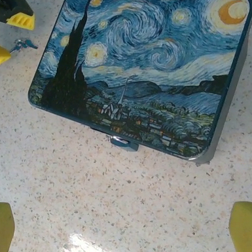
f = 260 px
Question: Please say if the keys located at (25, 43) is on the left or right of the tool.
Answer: left

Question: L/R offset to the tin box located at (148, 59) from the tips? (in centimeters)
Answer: 2.3 centimeters to the right

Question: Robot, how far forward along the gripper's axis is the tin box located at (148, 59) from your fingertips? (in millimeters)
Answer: 134 millimeters

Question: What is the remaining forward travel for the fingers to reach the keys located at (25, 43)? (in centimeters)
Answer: 31.8 centimeters

